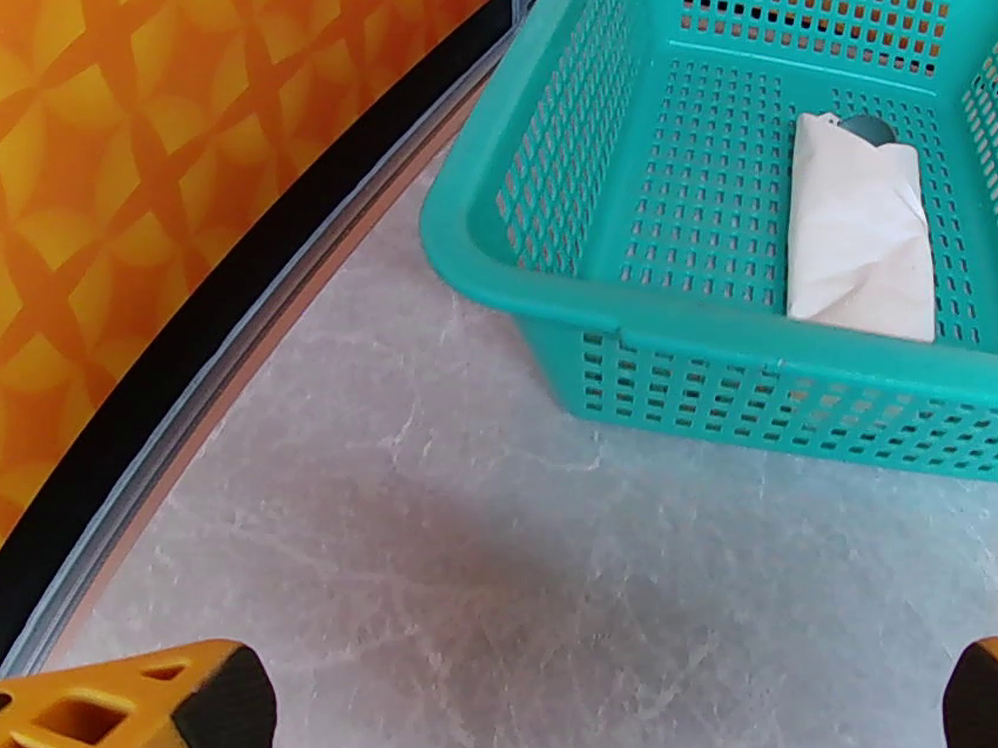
Q1. Could you estimate how far the teal basket at (607,199) is from the fingertips of the gripper, in inches?
A1. 11.6

